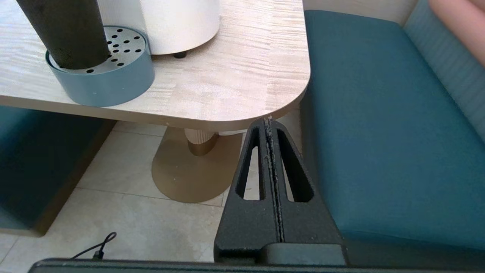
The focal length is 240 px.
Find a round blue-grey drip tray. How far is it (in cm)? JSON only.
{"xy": [110, 81], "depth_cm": 28.3}
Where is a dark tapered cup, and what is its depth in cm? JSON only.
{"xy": [64, 32], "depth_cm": 24.5}
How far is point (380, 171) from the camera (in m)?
0.564
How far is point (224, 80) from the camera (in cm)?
34.7
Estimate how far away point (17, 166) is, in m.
0.675
